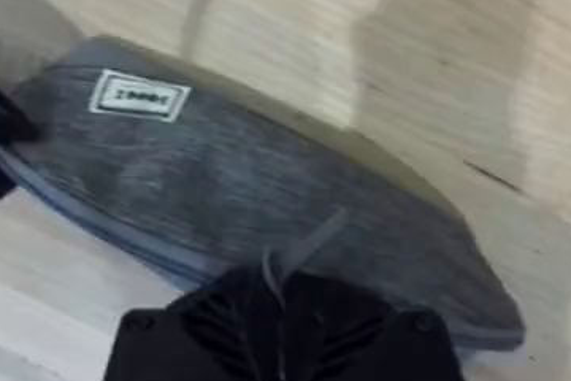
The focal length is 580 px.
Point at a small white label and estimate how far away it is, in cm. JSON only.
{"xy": [134, 96], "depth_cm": 23.4}
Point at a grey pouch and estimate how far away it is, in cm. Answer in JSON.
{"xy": [200, 184], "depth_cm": 22.5}
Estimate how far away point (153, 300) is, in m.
0.326
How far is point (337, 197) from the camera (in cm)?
23.2
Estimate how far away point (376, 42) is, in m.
0.249
